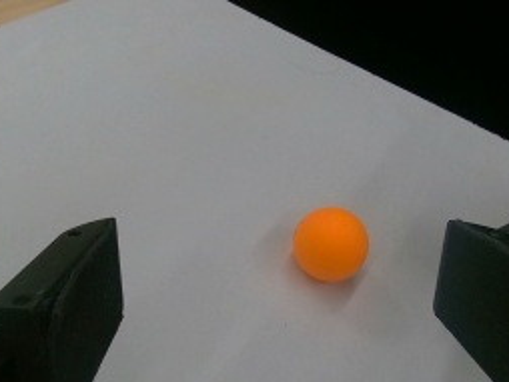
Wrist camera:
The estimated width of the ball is 3.9 centimetres.
